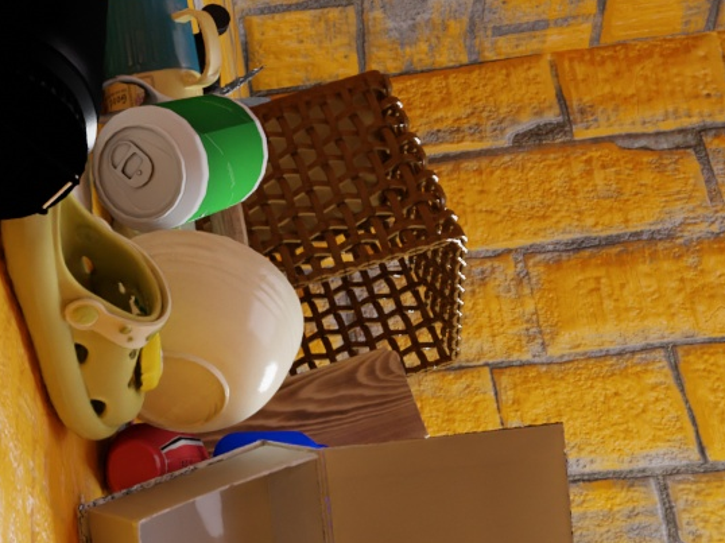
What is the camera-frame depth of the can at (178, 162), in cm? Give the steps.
Edge pixels: (90, 160), (268, 160)
True size across the line of sight ≈ 13.0 cm
Size in pixels = 268 − 90 = 178 px
Focal length ≈ 1240 px
Depth = focal length × true size / size in pixels = 1240 × 13.0 / 178 = 90.6 cm
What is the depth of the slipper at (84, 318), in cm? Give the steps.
Edge pixels: (62, 200), (133, 421)
True size across the line of sight ≈ 13.2 cm
Size in pixels = √((133 − 62)² + (421 − 200)²) = 232 px
Depth = focal length × true size / size in pixels = 1240 × 13.2 / 232 = 70.6 cm
